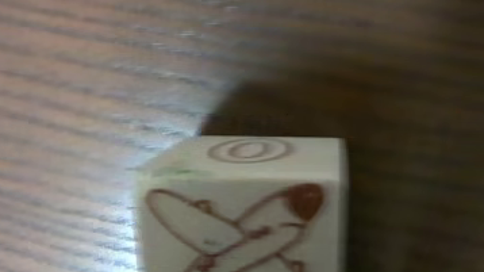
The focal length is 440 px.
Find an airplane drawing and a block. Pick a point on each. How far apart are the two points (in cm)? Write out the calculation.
Airplane drawing: at (241, 245), depth: about 6.3 cm
Block: at (241, 195), depth: about 6.1 cm
Offset across the image: about 0.7 cm
Depth offset = 6.3 - 6.1 = 0.2 cm
Total distance = sqrt(offset across the image^2 + depth offset^2) = sqrt(0.7^2 + 0.2^2) = 0.7 cm
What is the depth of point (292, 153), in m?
0.07
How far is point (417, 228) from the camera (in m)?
0.09
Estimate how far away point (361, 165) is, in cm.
8.9
